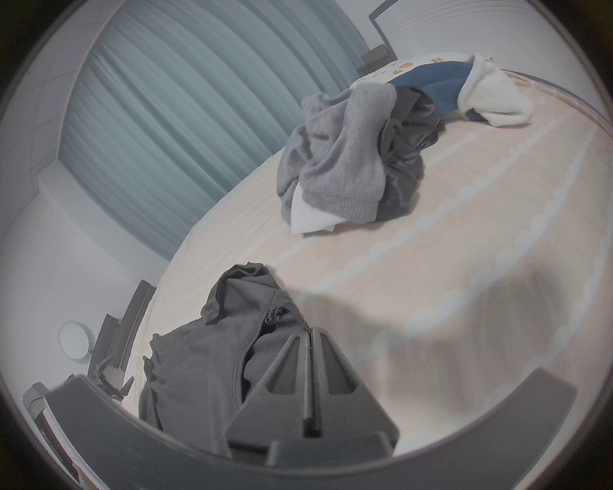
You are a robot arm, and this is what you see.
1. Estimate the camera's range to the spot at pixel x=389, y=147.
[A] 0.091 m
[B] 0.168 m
B
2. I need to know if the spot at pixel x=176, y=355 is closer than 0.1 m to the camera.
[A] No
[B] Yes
A
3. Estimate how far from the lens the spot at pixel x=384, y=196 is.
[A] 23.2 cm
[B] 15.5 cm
B
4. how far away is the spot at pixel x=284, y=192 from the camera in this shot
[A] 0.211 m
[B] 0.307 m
B
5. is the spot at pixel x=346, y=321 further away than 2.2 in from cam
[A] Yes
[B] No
A
